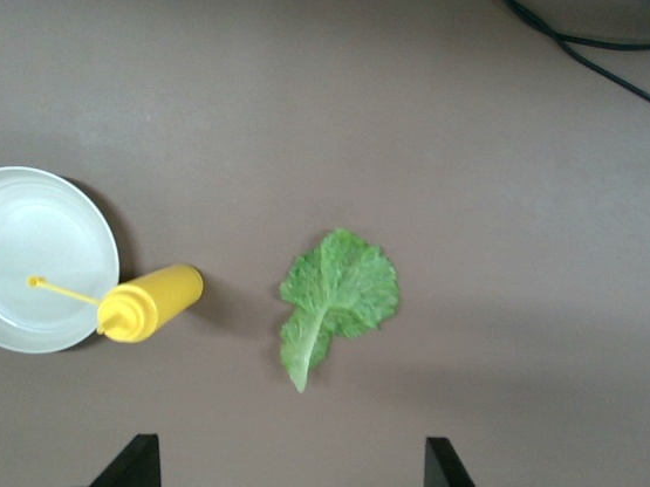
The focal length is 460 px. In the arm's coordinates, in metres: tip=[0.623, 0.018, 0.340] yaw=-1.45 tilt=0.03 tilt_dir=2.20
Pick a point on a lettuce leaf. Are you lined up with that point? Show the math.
Lettuce leaf: at (340, 286)
Spot straight below the gripper: (321, 299)
Offset right in the picture ~ 0.021 m
Offset up in the picture ~ 0.015 m
Picture right, in the arm's axes = (cos(yaw), sin(yaw)) = (cos(-1.45), sin(-1.45)) = (0.121, -0.993)
Picture up, in the arm's axes = (-sin(yaw), cos(yaw)) = (0.993, 0.121)
Move = offset right * picture right + offset up * picture up = 0.021 * (0.121, -0.993) + 0.015 * (0.993, 0.121) = (0.017, -0.019) m
New position = tip + move = (0.623, 0.018) + (0.017, -0.019) = (0.640, -0.001) m
Distance to move = sqrt(0.017**2 + (-0.019)**2) = 0.025 m
Lined up (within 0.02 m)? 0.025 >= 0.02, so no
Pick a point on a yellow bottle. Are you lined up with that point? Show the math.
Yellow bottle: at (139, 304)
Spot straight below the gripper: (321, 299)
Offset right in the picture ~ -0.138 m
Offset up in the picture ~ 0.019 m
Picture right, in the arm's axes = (cos(yaw), sin(yaw)) = (cos(-1.45), sin(-1.45)) = (0.121, -0.993)
Picture up, in the arm's axes = (-sin(yaw), cos(yaw)) = (0.993, 0.121)
Move = offset right * picture right + offset up * picture up = -0.138 * (0.121, -0.993) + 0.019 * (0.993, 0.121) = (0.002, 0.139) m
New position = tip + move = (0.623, 0.018) + (0.002, 0.139) = (0.625, 0.157) m
Distance to move = sqrt(0.002**2 + 0.139**2) = 0.139 m
Lined up (within 0.02 m)? 0.139 >= 0.02, so no
